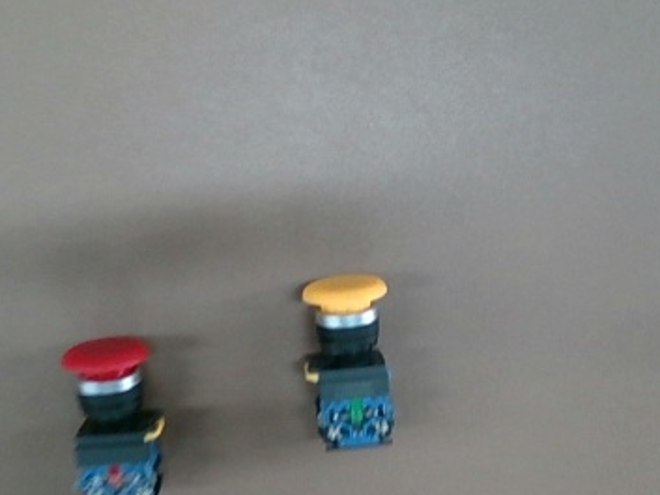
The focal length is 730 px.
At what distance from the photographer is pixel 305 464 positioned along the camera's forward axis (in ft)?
1.197

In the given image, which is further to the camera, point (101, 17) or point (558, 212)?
point (558, 212)

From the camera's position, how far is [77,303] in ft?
1.137

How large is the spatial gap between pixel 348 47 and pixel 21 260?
0.596ft

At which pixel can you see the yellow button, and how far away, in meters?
(344, 365), 0.338 meters

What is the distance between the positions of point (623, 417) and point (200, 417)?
22.2 cm

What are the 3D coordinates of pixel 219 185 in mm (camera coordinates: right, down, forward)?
(-52, -28, 346)

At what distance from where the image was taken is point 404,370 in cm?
36.3

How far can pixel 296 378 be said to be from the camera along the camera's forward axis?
35.9 cm

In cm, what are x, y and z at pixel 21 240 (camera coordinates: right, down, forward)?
(-14.4, -0.3, 34.1)

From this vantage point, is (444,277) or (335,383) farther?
(444,277)

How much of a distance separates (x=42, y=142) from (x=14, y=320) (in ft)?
0.278

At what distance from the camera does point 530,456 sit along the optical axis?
0.374 meters

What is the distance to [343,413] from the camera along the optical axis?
337 mm

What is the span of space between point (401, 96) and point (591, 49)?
0.094 meters

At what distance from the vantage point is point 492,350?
0.366 metres

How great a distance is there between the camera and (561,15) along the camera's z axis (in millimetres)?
349

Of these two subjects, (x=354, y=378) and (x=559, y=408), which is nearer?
(x=354, y=378)
